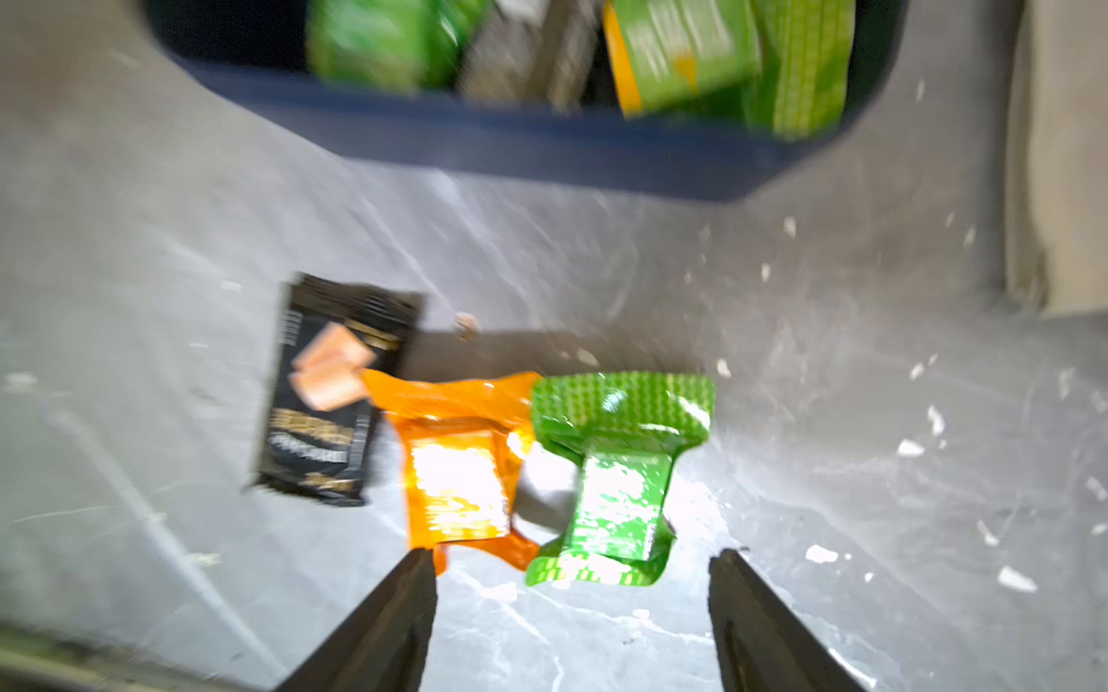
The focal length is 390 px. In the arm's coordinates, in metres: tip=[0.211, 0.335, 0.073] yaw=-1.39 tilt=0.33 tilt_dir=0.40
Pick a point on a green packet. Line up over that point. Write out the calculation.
Green packet: pixel (621, 424)
Going straight down, the gripper lands at: (577, 470)
Offset right in the image ~ 0.017 m
Offset up in the image ~ 0.016 m
Image right, in the arm's axes = (cos(yaw), sin(yaw)) = (cos(-1.39), sin(-1.39)) = (0.180, -0.984)
Image up, in the arm's axes = (-sin(yaw), cos(yaw)) = (0.984, 0.180)
Move = offset right * image right + offset up * image up = 0.017 * (0.180, -0.984) + 0.016 * (0.984, 0.180) = (0.019, -0.014) m
Goal = tip + move = (0.211, 0.335) + (0.019, -0.014) = (0.230, 0.321) m
Length of the move = sqrt(0.019**2 + (-0.014)**2) = 0.024 m
Lined up already (within 0.02 m)? 0.024 >= 0.02, so no
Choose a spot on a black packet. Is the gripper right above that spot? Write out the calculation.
Black packet: pixel (313, 459)
Going straight down, the gripper lands at: (577, 470)
Offset right in the image ~ -0.105 m
Offset up in the image ~ 0.001 m
Image right, in the arm's axes = (cos(yaw), sin(yaw)) = (cos(-1.39), sin(-1.39)) = (0.180, -0.984)
Image up, in the arm's axes = (-sin(yaw), cos(yaw)) = (0.984, 0.180)
Move = offset right * image right + offset up * image up = -0.105 * (0.180, -0.984) + 0.001 * (0.984, 0.180) = (-0.018, 0.103) m
Goal = tip + move = (0.211, 0.335) + (-0.018, 0.103) = (0.193, 0.438) m
Length of the move = sqrt((-0.018)**2 + 0.103**2) = 0.105 m
Lined up (within 0.02 m)? 0.105 >= 0.02, so no
